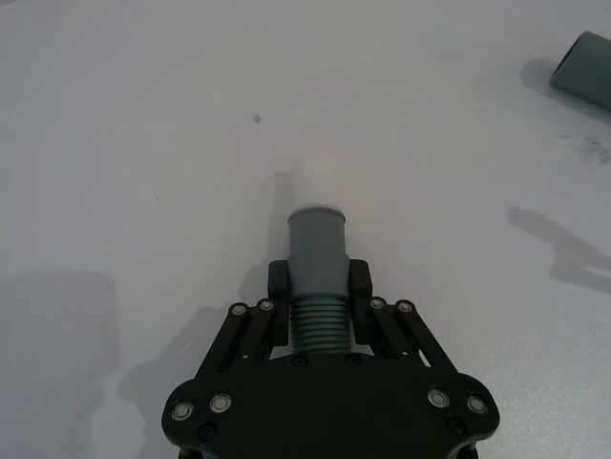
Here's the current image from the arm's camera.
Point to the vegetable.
Not in this picture.
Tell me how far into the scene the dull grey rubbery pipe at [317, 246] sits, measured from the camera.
~0.162 meters.
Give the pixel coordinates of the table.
[144, 144]
